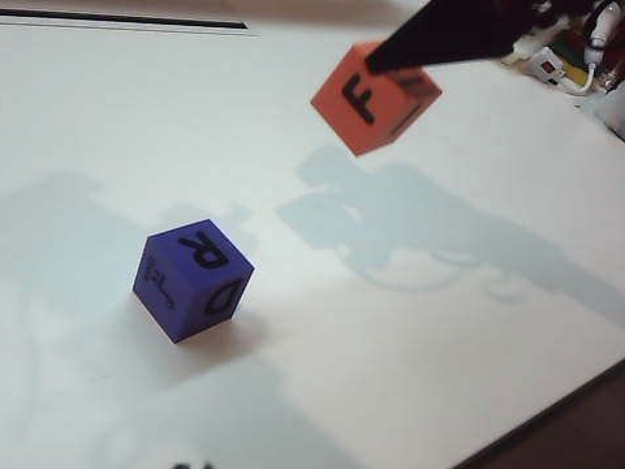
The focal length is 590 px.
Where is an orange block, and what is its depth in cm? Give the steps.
Location: (375, 95)
Edges: (339, 63), (405, 129)
Size in pixels = √((405 - 339)² + (129 - 63)²) = 93 px
Physical size ≈ 5.8 cm
Depth = focal length × physical size / size in pixels = 590 × 5.8 / 93 = 36.8 cm
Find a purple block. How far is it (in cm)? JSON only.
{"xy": [193, 278], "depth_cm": 35.4}
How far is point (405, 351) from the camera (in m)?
0.443
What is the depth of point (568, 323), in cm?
53.7
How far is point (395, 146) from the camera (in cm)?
67.7
